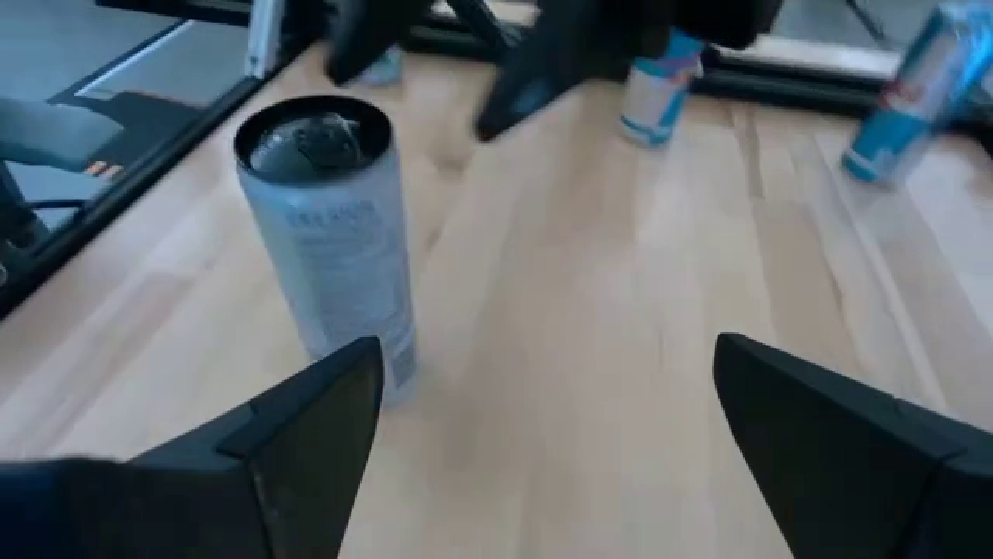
### Sorting objects by depth in ascending order, with depth measured from the camera, which comes last, the can at (x=315, y=146) or the canned beverage at (x=950, y=55)?
the canned beverage

### If image x increased to the left instead, would the x of the canned beverage at (x=950, y=55) minus the x of the can at (x=315, y=146) be positive or negative?
negative

### If I stand where the camera is, which way do I move my hand to go from the canned beverage at (x=950, y=55) to the can at (x=315, y=146), left or right?
left

### Suppose a sound pulse were emitted from the camera. Which would it hit later, the can at (x=315, y=146) or the canned beverage at (x=950, y=55)?
the canned beverage

